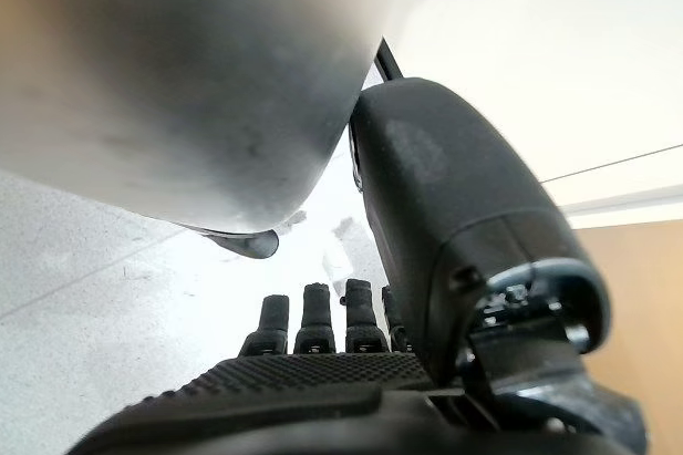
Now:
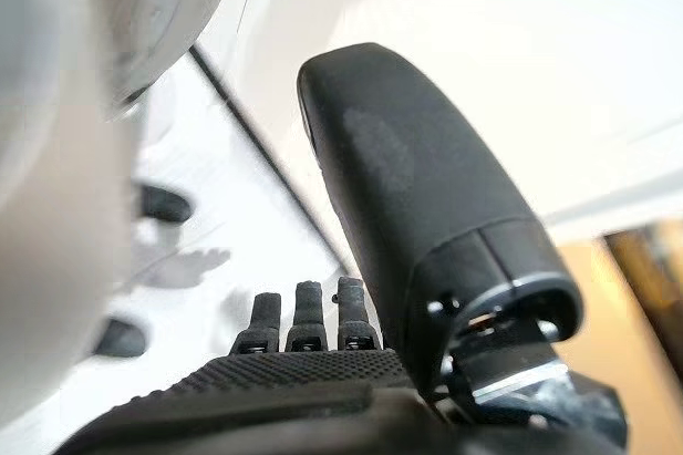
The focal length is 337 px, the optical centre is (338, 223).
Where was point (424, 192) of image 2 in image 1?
moved
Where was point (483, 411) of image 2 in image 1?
on the gripper
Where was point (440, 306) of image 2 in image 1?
on the gripper
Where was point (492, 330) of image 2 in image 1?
on the gripper
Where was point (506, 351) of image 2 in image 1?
on the gripper
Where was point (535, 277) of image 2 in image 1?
on the gripper
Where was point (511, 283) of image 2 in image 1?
on the gripper
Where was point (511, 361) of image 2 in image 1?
on the gripper
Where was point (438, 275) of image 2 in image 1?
on the gripper
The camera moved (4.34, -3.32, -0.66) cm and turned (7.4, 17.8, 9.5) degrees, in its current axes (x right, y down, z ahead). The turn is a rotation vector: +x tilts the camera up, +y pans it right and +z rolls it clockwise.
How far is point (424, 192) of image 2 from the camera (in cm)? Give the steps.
Same point in image 1: it moved, so can't triangulate
Depth by eye ≈ 5.2 cm
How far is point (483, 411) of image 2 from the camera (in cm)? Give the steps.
Same point in image 1: it moves with the camera, so can't triangulate
Depth by eye ≈ 4.8 cm
